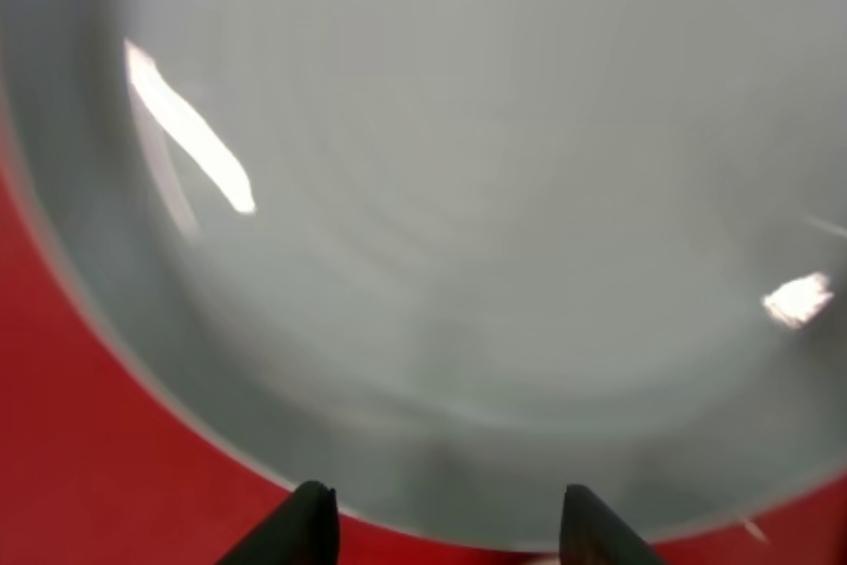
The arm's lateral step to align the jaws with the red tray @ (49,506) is 87 mm left.
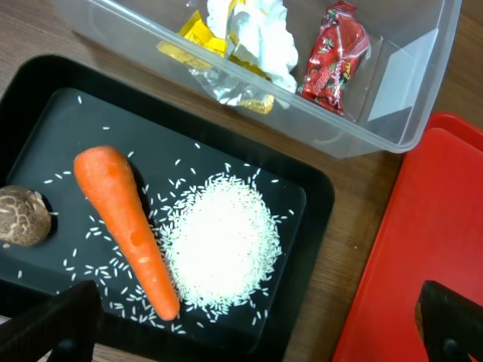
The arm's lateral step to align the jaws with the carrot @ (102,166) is 119 mm left.
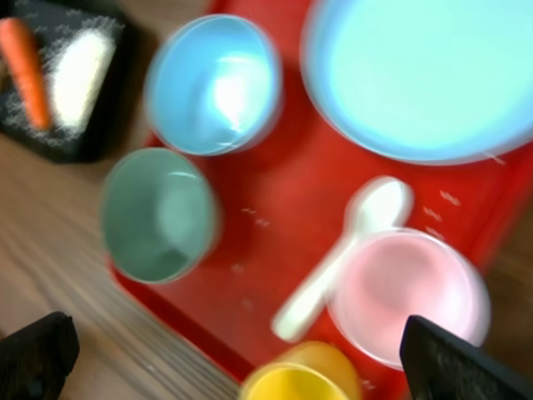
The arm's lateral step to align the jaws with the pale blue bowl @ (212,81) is 24 mm left.
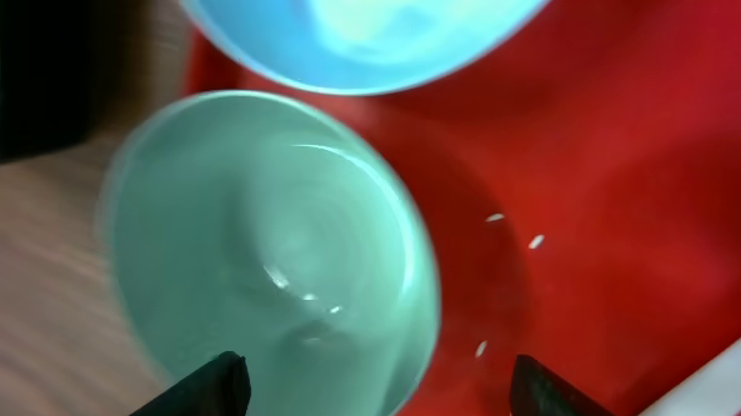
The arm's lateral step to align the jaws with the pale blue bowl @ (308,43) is 25 mm left.
